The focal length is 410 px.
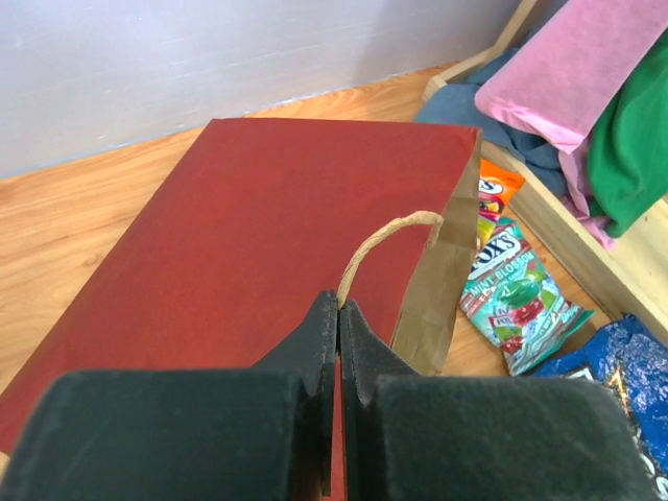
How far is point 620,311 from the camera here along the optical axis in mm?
493

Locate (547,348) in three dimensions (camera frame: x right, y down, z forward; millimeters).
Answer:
(234, 106, 458)

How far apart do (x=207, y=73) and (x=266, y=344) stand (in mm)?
356

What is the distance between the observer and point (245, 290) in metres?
0.243

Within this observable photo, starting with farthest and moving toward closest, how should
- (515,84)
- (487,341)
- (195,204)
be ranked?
(487,341), (515,84), (195,204)

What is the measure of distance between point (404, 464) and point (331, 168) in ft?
0.879

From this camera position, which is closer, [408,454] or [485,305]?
[408,454]

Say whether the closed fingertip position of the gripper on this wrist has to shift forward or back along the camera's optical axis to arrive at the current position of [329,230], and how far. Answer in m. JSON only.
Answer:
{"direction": "forward", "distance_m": 0.104}

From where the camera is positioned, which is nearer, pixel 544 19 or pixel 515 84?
pixel 515 84

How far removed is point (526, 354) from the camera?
1.482 feet

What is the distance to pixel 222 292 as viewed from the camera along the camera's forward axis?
0.247 m

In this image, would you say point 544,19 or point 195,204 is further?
point 544,19

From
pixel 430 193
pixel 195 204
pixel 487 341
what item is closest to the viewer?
pixel 430 193

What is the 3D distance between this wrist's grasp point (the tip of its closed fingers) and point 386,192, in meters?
0.130

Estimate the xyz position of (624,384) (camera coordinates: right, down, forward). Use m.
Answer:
(0.303, 0.139, 0.429)

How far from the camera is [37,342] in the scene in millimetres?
390

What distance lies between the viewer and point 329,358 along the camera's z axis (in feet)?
0.290

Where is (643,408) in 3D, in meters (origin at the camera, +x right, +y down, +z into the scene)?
(0.316, 0.161, 0.420)

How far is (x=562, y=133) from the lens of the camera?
38.1 cm

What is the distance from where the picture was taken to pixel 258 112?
53.8 centimetres

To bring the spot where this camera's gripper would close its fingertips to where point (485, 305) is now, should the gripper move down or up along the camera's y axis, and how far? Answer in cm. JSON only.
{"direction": "down", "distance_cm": 4.1}

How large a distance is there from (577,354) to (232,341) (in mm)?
385

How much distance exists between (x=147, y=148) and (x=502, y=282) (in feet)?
1.487

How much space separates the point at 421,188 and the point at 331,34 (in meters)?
0.318

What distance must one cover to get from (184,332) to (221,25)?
323 millimetres

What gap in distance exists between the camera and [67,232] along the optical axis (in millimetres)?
435

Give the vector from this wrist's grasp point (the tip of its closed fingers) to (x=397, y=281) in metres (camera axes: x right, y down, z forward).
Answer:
(0.030, -0.005, 0.059)
